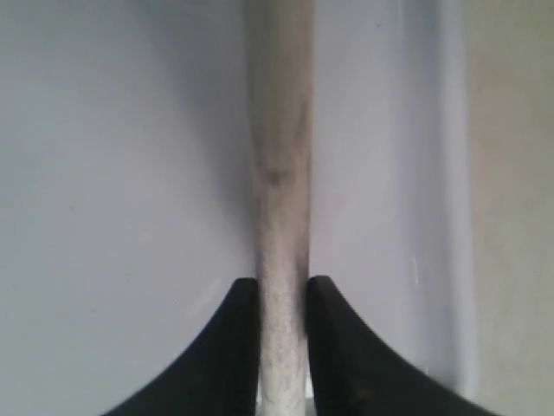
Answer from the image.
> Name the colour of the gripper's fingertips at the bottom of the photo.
Black
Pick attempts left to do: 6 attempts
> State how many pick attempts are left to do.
There are 6 attempts left to do.
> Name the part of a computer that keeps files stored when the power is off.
The storage drive (SSD or hard disk)
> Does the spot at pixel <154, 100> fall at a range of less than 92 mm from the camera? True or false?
false
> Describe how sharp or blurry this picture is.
The picture is soft and somewhat blurry overall.
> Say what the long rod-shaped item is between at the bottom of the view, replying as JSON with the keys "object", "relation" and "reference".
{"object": "long rod-shaped item", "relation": "between", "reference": "gripper fingertips"}
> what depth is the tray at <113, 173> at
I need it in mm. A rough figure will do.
133
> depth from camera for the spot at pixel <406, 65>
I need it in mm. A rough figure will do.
125
